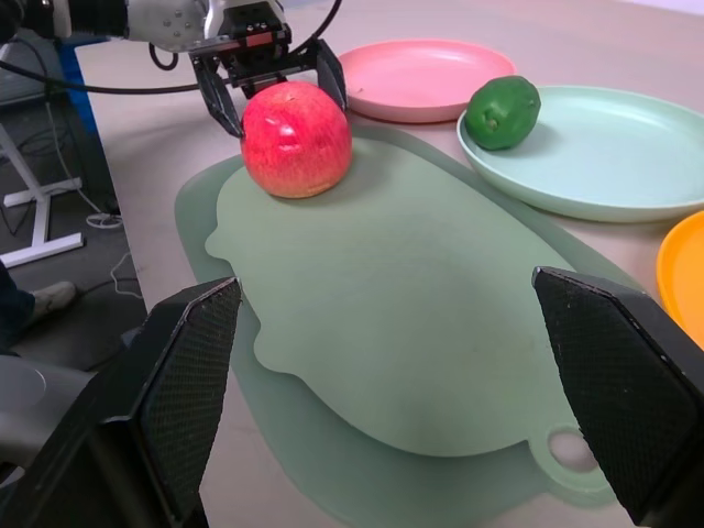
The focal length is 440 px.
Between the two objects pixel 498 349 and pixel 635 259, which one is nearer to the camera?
pixel 498 349

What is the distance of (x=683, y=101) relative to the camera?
395mm

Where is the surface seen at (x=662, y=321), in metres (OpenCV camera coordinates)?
(0.051, 0.010, 0.069)

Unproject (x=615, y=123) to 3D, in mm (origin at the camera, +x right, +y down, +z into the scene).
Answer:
(228, -118, 364)

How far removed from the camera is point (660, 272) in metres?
0.220

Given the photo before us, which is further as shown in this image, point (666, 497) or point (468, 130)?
point (468, 130)

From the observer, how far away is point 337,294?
24.5cm

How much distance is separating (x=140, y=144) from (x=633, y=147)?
1.390 feet

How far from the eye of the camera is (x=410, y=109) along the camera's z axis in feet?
1.227

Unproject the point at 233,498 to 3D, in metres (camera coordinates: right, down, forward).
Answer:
(-0.044, 0.094, 0.170)

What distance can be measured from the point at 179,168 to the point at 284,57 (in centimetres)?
12.7

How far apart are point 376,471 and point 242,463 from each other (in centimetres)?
5.6

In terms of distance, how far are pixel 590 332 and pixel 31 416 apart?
449 millimetres

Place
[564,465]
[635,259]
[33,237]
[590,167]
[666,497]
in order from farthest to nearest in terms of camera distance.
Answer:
[33,237]
[590,167]
[635,259]
[564,465]
[666,497]

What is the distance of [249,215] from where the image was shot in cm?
30.4

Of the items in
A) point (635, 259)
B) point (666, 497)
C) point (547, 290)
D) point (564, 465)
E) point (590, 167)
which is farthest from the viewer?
point (590, 167)

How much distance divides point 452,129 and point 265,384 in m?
0.280

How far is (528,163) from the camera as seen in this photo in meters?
0.330

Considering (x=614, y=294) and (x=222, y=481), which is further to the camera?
(x=222, y=481)

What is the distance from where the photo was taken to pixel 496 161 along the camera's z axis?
335 millimetres

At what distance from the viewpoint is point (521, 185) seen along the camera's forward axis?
281 mm

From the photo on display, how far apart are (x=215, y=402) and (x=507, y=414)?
0.144m

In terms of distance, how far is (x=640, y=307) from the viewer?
0.072 metres
